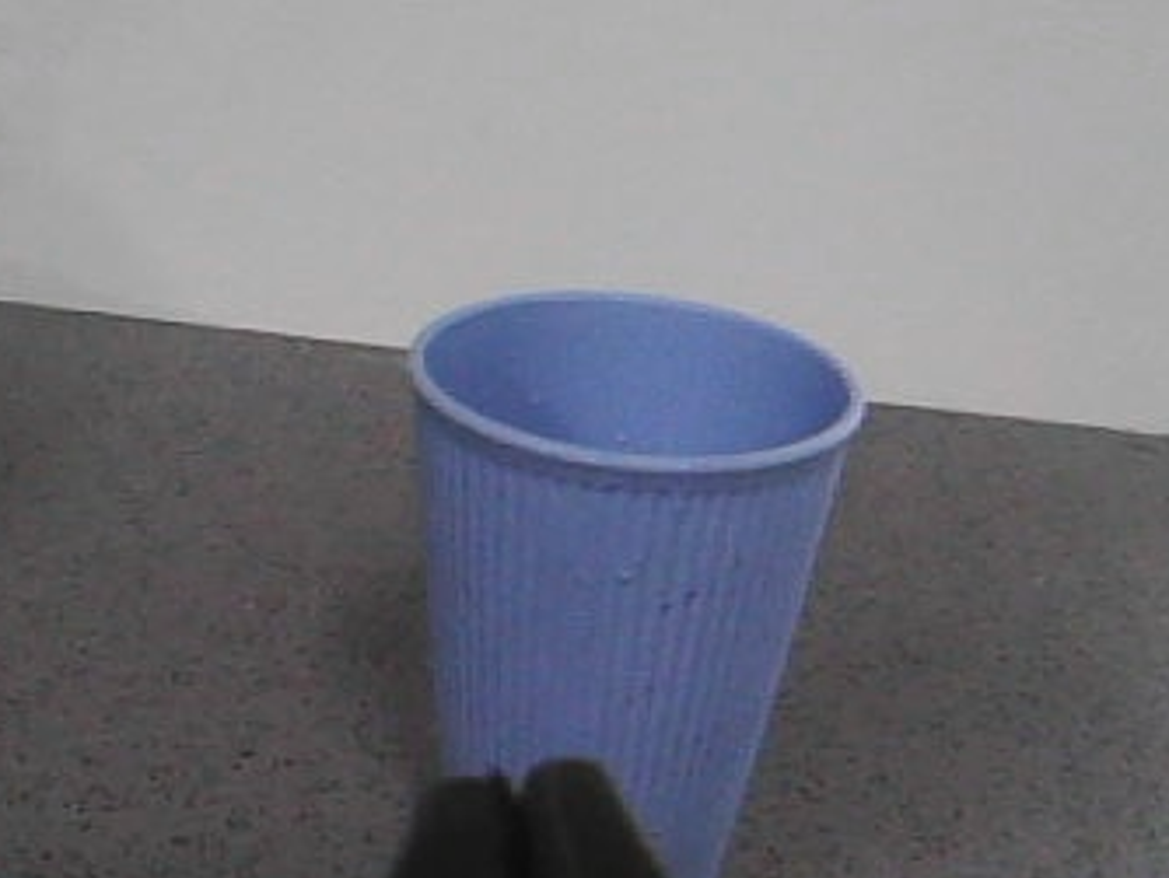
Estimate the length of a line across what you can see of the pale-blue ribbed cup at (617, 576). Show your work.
Physical size ≈ 6.9 cm
Opposite edges: (424, 518), (796, 631)
Size in pixels = √((796 − 424)² + (631 − 518)²) = 389 px
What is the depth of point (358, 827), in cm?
34.9
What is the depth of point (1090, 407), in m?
0.57
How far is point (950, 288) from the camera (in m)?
0.56
